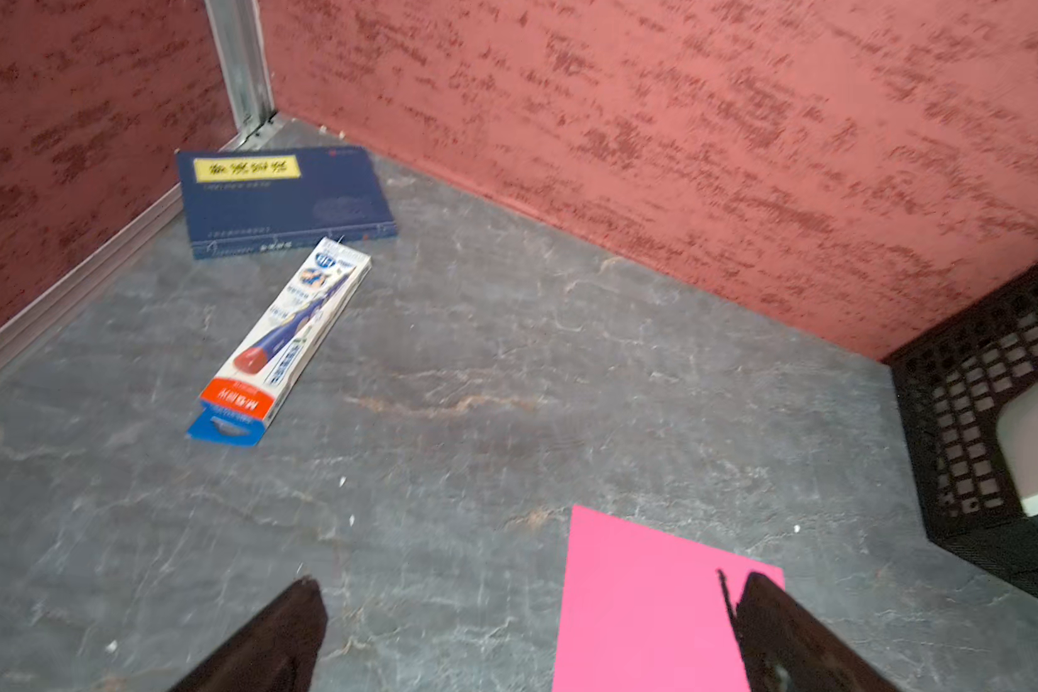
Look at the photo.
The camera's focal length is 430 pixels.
For a robot that picked up the paper at 648,665, which way would it carry it to reach the navy booklet, left or right in the frame? left
which way does the paper at 648,665 need to move to get to the small boxed package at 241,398? left or right? left
Does the small boxed package measure over 4.7 inches across? no
The direction from the small boxed package to the paper at 648,665 in the image: down or up? down
To bring the navy booklet over to the small boxed package, does the robot need to move it down or up in the image? down
